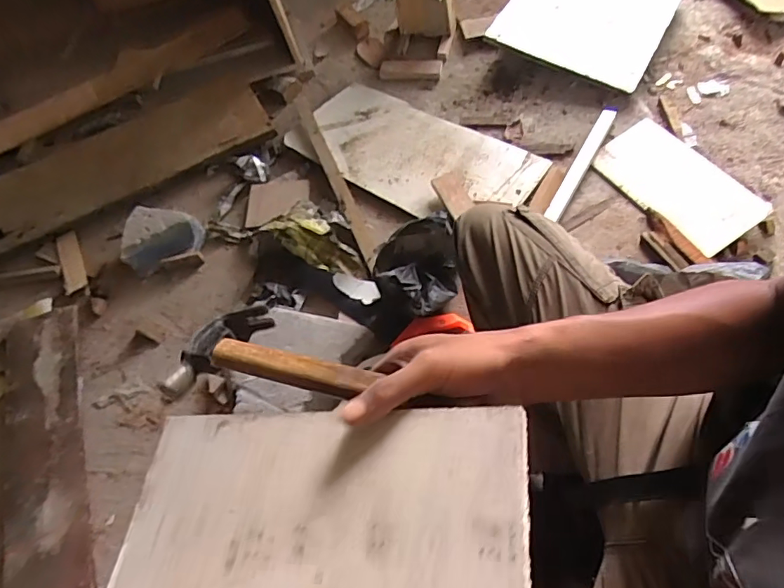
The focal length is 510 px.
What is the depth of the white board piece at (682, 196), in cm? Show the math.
Edges: (614, 137), (743, 234)
Real span ≈ 33.8 cm
Span in the image = √((743 - 614)² + (234 - 137)²) = 161 px
Depth = focal length · real span / span in the image = 510 · 33.8 / 161 = 107.1 cm
